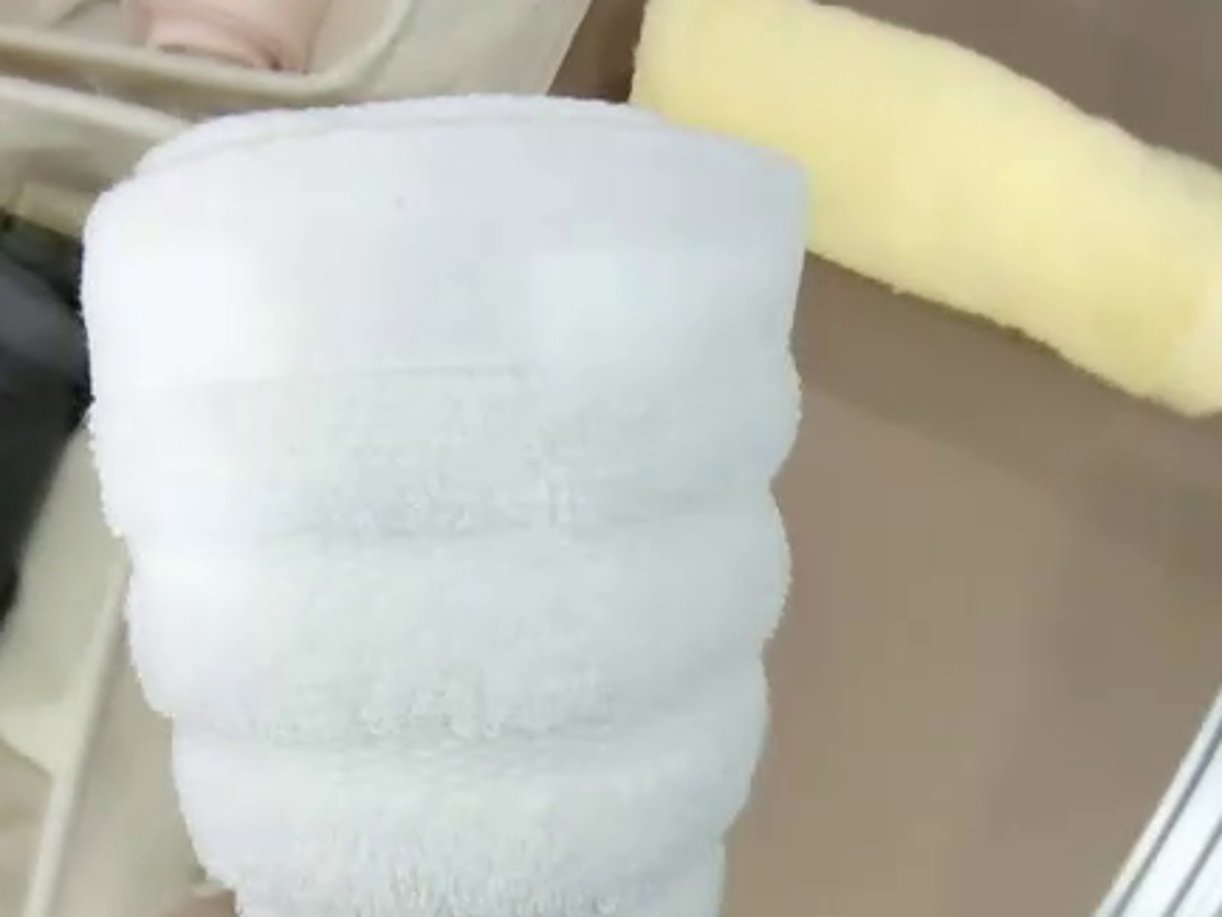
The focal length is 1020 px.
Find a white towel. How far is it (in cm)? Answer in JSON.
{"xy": [452, 636], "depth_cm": 8.5}
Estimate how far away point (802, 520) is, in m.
0.339
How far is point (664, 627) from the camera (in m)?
0.089
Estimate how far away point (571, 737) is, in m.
0.089
